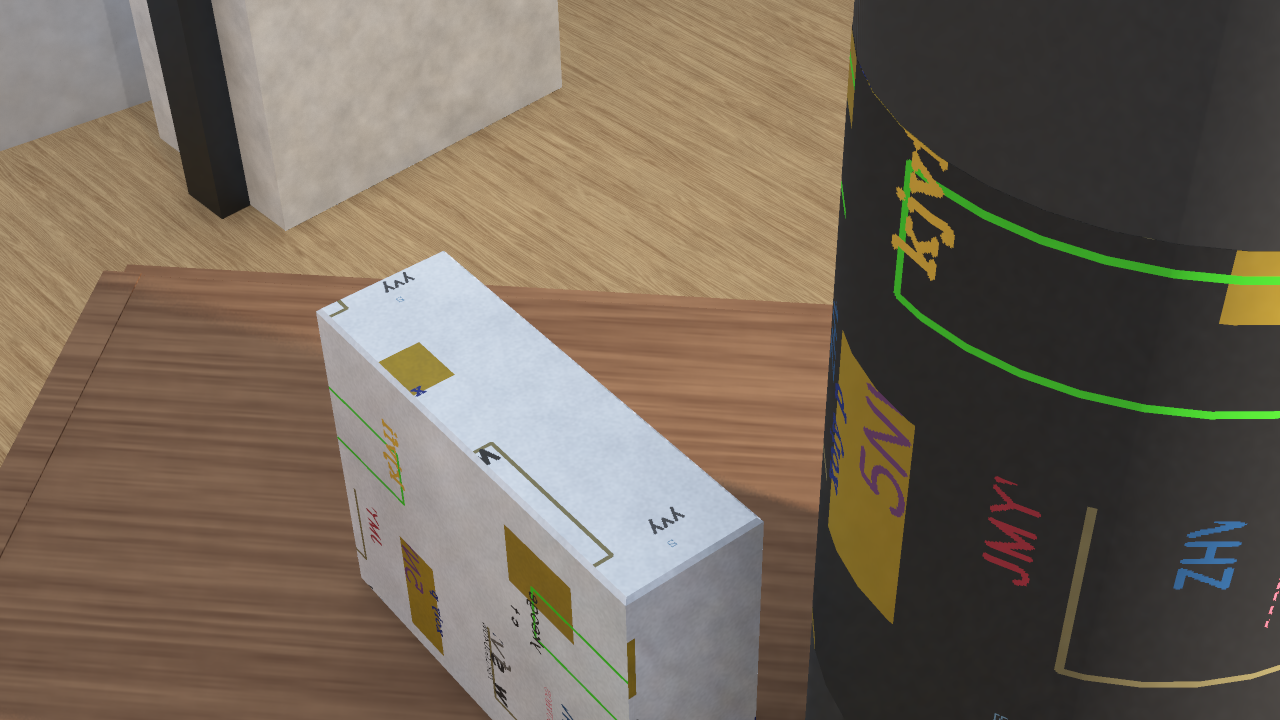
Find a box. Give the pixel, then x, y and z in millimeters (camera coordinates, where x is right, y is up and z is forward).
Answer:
(534, 514), at (-17, -24, 291)

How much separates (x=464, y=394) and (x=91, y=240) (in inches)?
94.60

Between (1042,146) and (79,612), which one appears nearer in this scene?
(1042,146)

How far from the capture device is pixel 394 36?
256.3 centimetres

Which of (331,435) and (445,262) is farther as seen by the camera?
(331,435)

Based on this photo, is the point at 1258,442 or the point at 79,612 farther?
the point at 79,612

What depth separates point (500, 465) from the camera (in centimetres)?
29.9

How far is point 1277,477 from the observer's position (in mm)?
227

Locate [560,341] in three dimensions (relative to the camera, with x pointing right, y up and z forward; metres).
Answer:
(-0.019, 0.004, 0.432)

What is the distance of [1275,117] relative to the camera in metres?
0.192

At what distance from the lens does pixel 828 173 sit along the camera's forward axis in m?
2.684

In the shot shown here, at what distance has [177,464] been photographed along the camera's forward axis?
0.403 meters

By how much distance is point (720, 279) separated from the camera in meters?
2.505

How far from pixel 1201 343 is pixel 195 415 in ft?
0.855

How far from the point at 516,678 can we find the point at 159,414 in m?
0.130

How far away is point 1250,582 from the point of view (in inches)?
9.45

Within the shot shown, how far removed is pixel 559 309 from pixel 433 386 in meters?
0.129

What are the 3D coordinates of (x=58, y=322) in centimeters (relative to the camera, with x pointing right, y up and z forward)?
(-77.1, 5.0, 245.9)
